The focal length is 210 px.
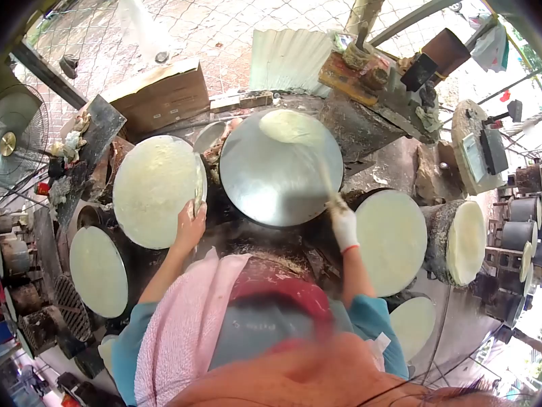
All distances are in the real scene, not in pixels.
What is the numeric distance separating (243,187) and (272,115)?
0.252m

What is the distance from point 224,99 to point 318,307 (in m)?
1.500

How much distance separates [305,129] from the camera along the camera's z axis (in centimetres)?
63.4

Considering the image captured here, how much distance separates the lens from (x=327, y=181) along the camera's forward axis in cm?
60.4

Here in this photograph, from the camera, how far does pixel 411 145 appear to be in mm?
1429

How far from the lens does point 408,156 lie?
1464 millimetres

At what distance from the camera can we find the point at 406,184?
4.701 ft

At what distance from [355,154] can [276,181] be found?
1.672ft

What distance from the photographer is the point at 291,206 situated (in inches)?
24.87

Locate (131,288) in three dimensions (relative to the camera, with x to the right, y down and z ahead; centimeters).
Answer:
(-54.1, 31.7, 62.2)

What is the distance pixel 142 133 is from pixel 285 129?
139.1 centimetres

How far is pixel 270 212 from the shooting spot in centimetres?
63.4

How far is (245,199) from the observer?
0.634 m

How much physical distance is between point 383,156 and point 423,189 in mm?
409

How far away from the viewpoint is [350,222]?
0.538m

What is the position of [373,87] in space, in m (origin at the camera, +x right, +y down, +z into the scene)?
(0.319, -0.374, 0.528)

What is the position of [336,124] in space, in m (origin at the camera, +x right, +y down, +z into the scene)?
(0.266, -0.331, 0.790)
